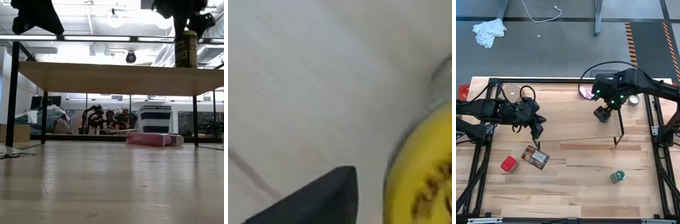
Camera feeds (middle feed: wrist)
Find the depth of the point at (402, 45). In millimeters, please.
185 mm.
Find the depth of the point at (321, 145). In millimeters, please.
206 mm.
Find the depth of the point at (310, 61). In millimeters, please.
198 mm.
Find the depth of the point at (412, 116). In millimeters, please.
191 mm.
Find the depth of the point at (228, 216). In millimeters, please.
409 mm.
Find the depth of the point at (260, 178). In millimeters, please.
392 mm.
